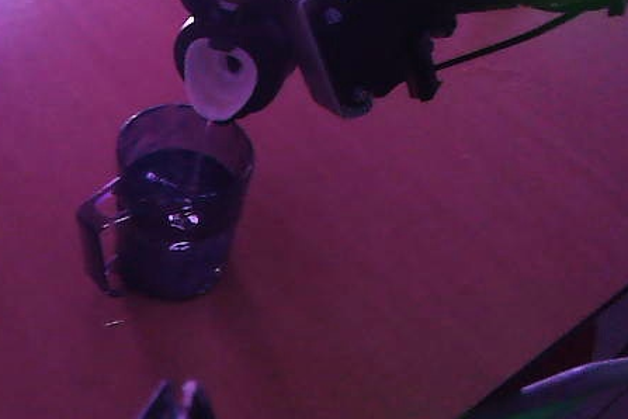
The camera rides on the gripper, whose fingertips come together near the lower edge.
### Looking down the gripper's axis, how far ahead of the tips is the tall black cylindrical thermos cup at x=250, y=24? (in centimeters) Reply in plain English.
Still 24.7 cm.

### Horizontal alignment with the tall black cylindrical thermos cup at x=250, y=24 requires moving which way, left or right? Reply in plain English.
right

